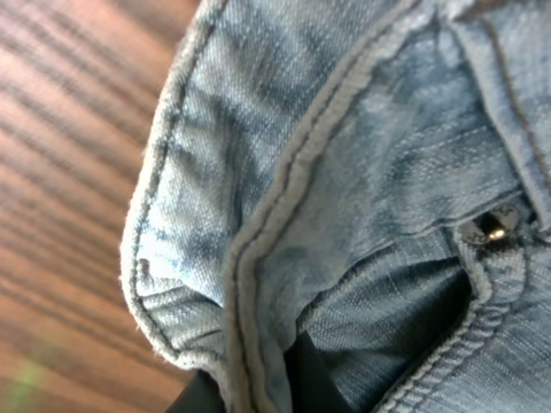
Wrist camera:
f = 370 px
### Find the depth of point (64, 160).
Approximately 71 mm

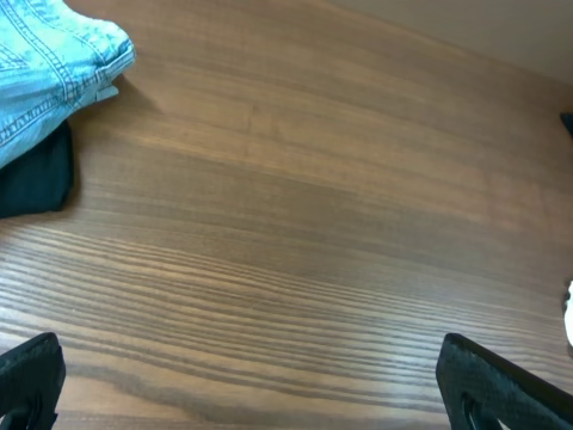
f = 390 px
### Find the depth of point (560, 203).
Approximately 644 mm

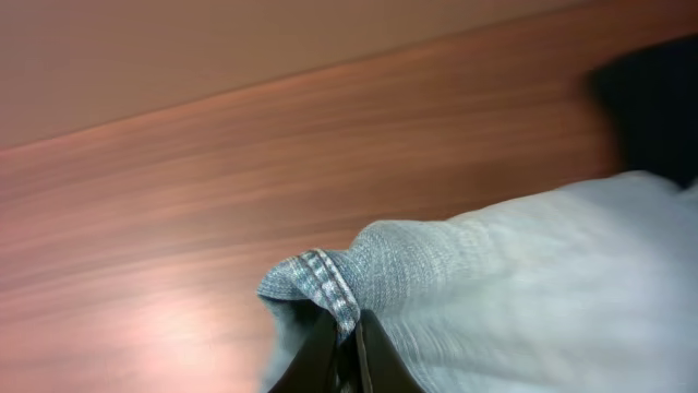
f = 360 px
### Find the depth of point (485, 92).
Approximately 412 mm

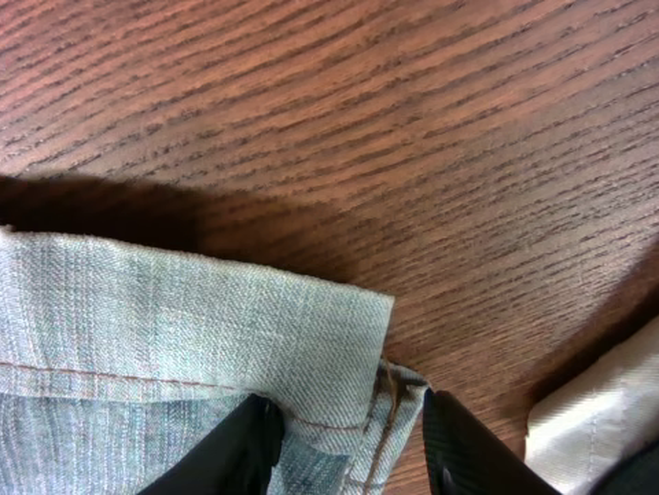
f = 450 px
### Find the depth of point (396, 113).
Approximately 89 mm

